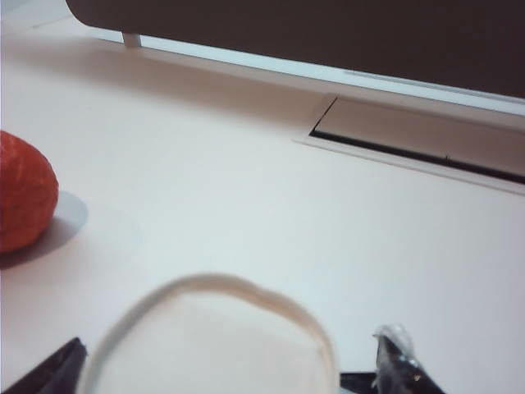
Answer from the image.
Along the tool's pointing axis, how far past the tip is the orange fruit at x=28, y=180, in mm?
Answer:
about 117 mm
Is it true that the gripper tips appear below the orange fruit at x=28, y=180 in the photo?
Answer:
yes
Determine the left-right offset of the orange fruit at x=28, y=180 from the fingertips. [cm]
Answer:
12.6 cm left
